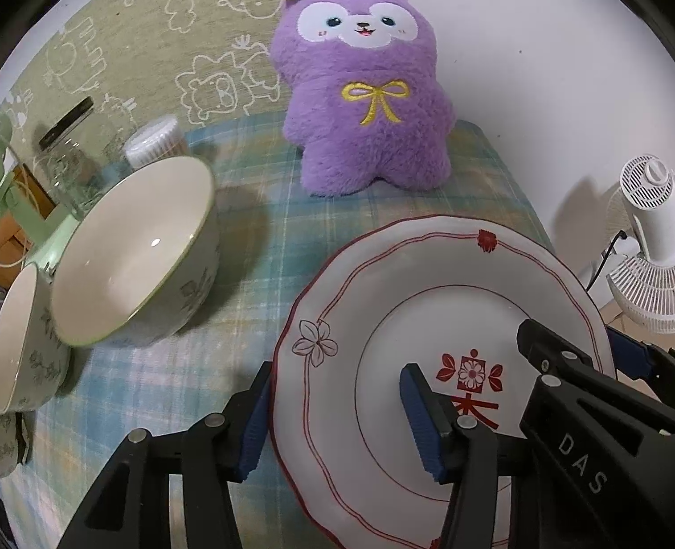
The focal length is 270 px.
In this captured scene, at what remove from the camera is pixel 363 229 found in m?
0.182

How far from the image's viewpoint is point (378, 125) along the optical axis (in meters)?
0.158

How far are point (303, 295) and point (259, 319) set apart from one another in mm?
50

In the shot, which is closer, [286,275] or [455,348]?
[455,348]

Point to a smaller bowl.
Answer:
(20,342)

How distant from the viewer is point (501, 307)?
5.14 inches

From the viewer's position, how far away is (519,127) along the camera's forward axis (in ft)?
0.904

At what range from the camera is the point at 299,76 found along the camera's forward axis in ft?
0.523

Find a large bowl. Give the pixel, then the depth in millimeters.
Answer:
(136, 253), 150 millimeters

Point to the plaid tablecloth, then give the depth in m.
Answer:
(256, 235), 0.187 m

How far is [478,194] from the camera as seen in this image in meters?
0.197

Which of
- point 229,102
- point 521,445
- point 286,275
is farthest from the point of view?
point 229,102

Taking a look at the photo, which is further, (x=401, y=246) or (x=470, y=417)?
(x=401, y=246)

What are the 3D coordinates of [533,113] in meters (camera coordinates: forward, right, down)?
(0.251, 0.263, -0.226)

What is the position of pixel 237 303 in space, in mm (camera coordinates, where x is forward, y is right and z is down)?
(159, -61, 17)

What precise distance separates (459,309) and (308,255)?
9.7 cm

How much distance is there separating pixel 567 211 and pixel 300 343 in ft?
1.924

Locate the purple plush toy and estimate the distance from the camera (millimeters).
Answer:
[363, 97], 150 millimeters

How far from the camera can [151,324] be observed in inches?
3.81

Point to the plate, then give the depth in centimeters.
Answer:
(381,306), 13.0 centimeters

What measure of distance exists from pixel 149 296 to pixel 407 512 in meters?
0.132

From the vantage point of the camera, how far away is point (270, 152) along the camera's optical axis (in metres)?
0.244
